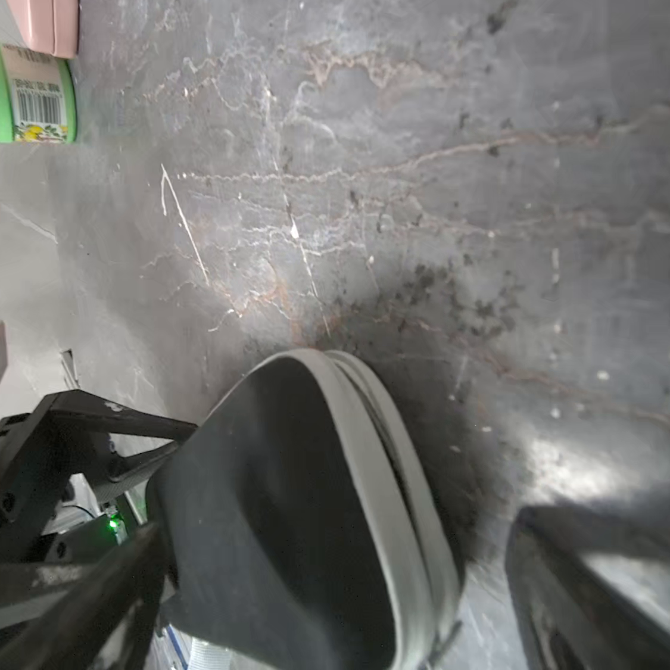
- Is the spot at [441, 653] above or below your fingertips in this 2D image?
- Below.
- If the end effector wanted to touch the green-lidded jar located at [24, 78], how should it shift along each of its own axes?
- 9.1 inches to the left, 4.0 inches up and 10.3 inches forward.
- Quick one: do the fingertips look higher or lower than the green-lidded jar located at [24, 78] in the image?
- Lower.
